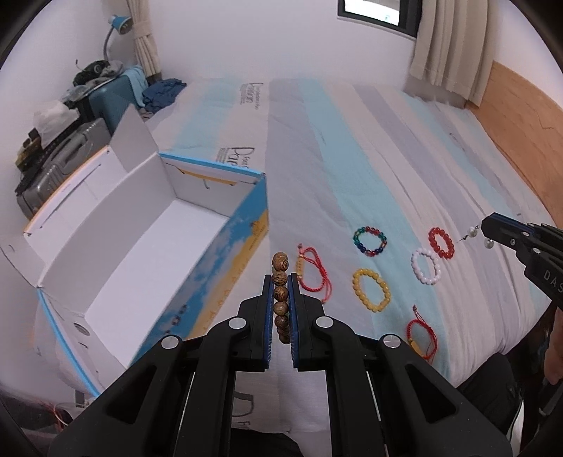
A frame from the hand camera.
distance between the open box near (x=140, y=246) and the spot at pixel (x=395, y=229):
50.1 centimeters
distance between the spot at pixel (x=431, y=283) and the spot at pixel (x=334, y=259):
19.3 centimeters
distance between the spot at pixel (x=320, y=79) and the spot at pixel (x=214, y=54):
59.0 centimeters
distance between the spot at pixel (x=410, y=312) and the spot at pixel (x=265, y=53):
123.6 centimeters
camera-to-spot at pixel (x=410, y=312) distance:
28.9 centimeters
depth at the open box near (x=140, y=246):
35.3 centimeters
